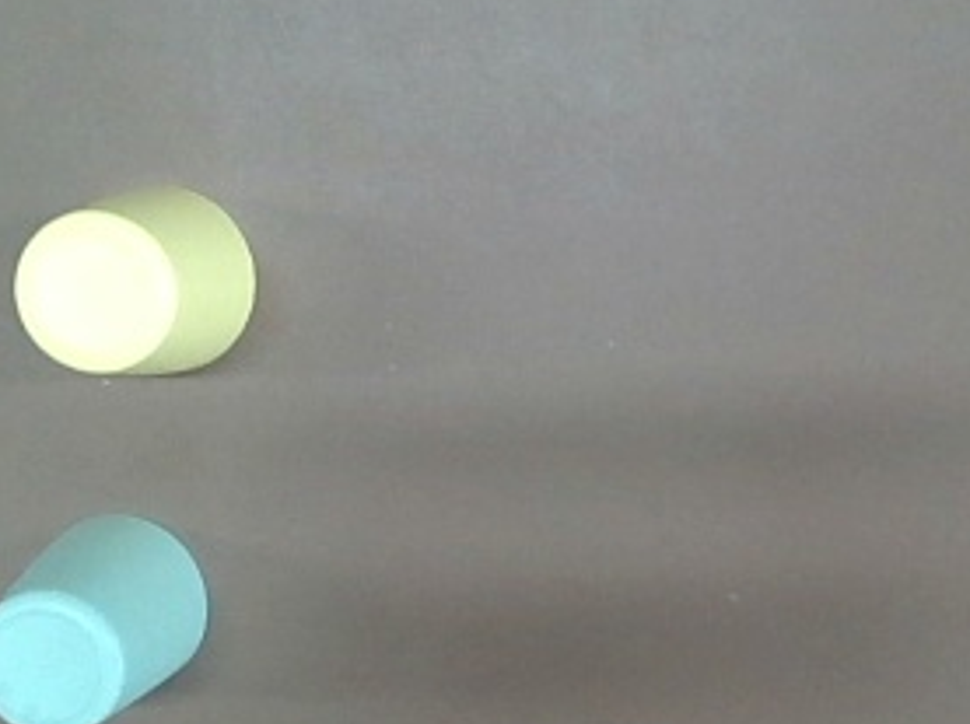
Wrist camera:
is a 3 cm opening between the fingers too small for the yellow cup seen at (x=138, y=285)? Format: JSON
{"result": true}

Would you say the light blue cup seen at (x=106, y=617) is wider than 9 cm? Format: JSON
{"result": false}

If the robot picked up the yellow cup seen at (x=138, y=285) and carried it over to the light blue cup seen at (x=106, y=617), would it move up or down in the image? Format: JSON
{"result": "down"}

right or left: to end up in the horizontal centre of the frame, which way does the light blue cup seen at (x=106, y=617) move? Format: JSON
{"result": "right"}

